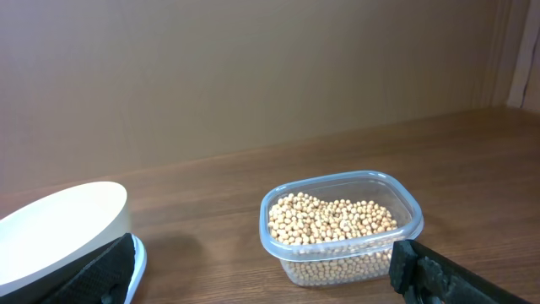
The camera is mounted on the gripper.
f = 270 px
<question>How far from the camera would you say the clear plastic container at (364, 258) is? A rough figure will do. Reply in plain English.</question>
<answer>The image puts the clear plastic container at (364, 258) at a depth of 0.26 metres.</answer>
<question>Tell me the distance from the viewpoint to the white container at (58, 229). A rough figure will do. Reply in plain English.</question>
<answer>In camera coordinates, the white container at (58, 229) has a depth of 0.37 metres.</answer>
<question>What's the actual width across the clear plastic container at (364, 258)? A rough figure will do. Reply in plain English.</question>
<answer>The real-world width of the clear plastic container at (364, 258) is close to 0.15 metres.</answer>
